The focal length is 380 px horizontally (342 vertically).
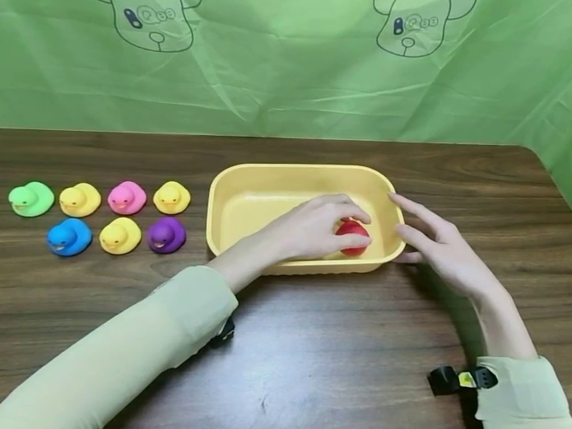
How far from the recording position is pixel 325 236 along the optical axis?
0.44 metres

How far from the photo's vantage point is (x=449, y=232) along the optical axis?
442 millimetres

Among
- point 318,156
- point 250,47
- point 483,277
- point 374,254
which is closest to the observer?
point 483,277

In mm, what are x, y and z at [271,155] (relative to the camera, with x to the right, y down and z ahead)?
(-23, -106, 615)

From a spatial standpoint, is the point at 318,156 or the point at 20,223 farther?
the point at 318,156

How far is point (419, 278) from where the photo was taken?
0.51 m

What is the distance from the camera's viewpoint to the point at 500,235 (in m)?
0.55

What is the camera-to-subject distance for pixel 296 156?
0.61 m

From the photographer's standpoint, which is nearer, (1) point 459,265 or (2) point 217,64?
(1) point 459,265

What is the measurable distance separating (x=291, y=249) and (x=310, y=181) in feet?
0.57

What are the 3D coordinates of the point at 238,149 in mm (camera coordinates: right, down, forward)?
(-76, -117, 622)

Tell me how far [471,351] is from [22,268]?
0.54 meters

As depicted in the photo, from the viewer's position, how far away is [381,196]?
53.4cm

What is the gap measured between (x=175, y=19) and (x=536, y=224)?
594 millimetres

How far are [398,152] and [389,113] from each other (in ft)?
0.30

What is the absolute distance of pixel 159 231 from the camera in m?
0.48

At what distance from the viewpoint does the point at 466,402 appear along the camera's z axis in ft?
1.41

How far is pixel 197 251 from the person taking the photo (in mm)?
514

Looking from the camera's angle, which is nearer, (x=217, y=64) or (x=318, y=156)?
(x=217, y=64)

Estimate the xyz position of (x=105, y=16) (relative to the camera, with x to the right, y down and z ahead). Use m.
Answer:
(-0.203, -0.247, 0.430)

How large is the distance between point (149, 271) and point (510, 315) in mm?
415

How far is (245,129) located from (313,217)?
0.829ft

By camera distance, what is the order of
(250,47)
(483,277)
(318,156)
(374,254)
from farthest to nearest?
(318,156)
(374,254)
(250,47)
(483,277)
